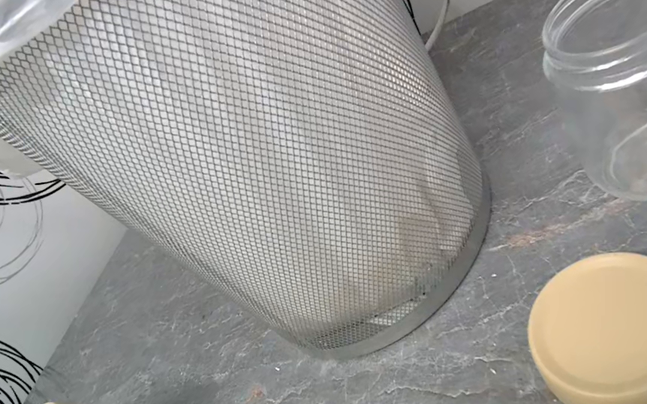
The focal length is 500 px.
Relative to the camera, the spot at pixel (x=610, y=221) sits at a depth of 30 centimeters.
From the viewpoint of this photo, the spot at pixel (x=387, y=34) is 28 centimeters away.
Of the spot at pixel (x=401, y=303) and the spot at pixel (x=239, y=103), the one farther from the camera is the spot at pixel (x=401, y=303).
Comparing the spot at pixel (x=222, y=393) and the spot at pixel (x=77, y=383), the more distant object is the spot at pixel (x=77, y=383).
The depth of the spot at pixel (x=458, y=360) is 31 centimeters.
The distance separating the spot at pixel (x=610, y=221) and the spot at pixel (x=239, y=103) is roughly 23 centimeters.
